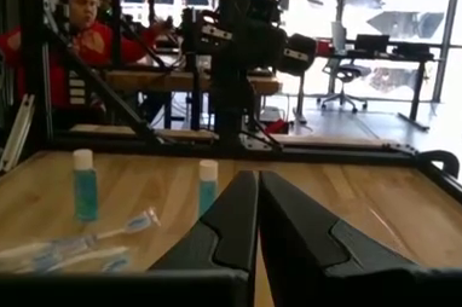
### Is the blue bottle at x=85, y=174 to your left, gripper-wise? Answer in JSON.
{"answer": true}

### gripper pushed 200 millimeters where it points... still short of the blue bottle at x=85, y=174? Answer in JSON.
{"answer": true}

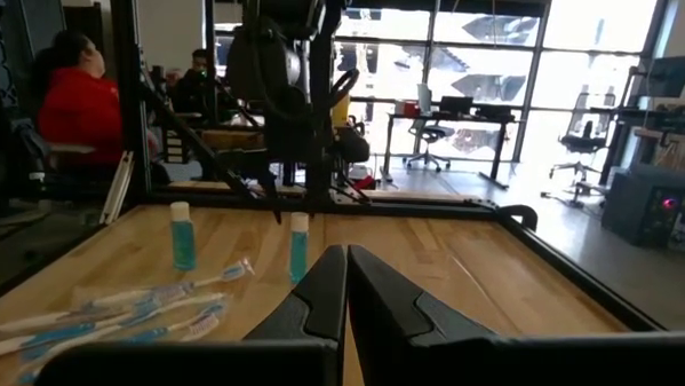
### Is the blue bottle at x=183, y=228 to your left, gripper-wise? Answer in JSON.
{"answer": true}

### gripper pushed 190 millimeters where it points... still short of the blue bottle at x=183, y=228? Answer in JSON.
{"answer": true}

